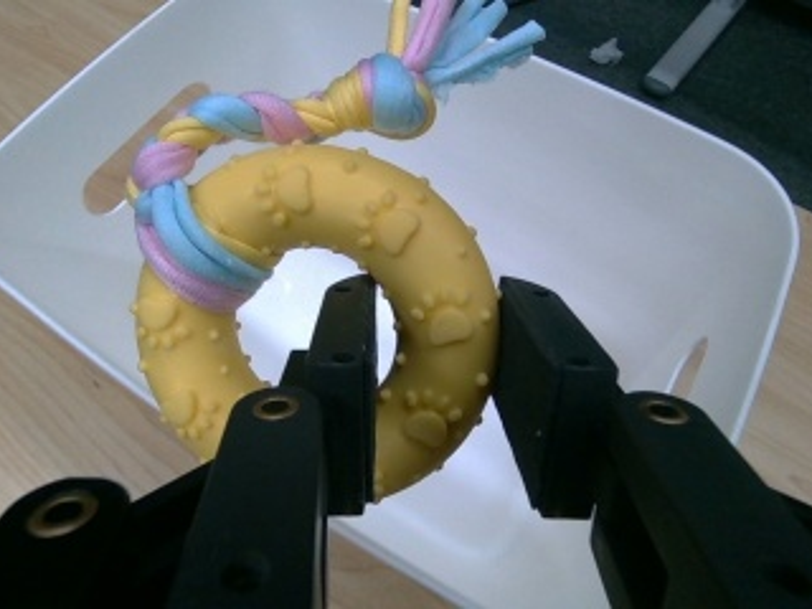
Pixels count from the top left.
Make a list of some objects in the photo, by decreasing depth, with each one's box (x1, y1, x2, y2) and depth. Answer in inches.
- black plastic part: [282, 274, 378, 515], 3.6 in
- black plastic part: [492, 277, 622, 518], 3.5 in
- black plastic part: [167, 388, 327, 609], 2.5 in

